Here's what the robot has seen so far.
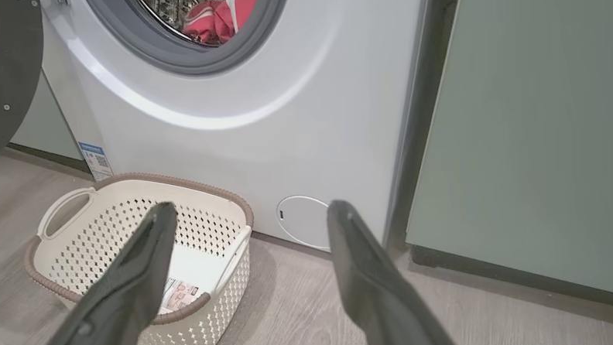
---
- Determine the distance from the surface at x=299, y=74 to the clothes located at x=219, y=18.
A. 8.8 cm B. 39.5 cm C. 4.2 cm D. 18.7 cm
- D
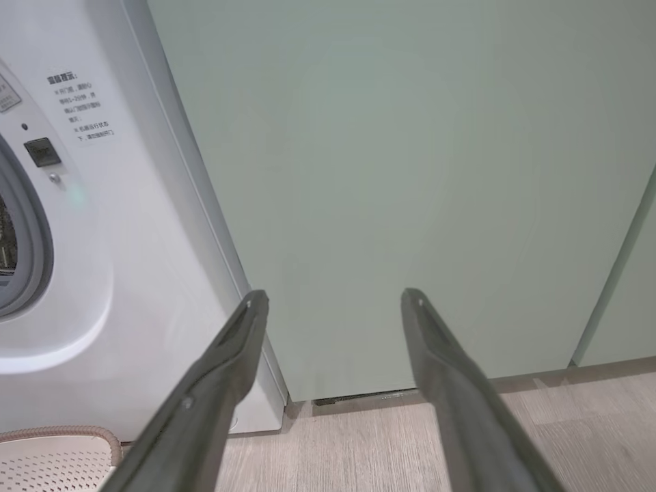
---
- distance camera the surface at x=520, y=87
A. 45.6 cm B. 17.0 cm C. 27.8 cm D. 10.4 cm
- C
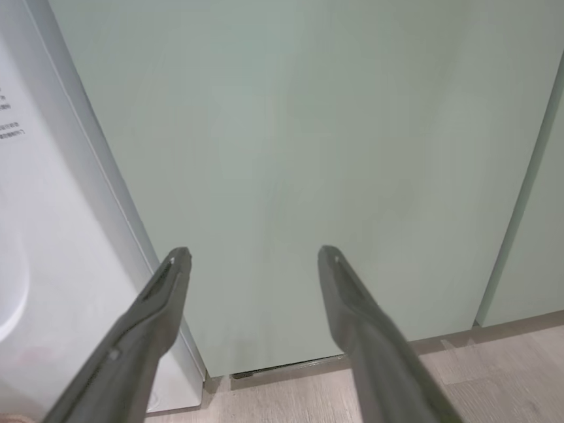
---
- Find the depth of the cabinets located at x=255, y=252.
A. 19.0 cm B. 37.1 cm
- B
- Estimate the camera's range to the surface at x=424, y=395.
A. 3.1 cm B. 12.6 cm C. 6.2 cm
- C
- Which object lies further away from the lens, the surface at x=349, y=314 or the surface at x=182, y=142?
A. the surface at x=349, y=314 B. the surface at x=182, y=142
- B
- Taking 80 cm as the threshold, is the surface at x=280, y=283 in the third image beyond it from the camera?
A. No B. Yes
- A
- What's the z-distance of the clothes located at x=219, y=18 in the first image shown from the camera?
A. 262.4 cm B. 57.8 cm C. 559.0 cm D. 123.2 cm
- B
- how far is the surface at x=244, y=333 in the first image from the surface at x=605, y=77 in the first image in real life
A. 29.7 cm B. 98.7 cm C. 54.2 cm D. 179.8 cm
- C
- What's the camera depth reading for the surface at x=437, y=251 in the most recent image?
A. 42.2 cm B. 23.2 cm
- A
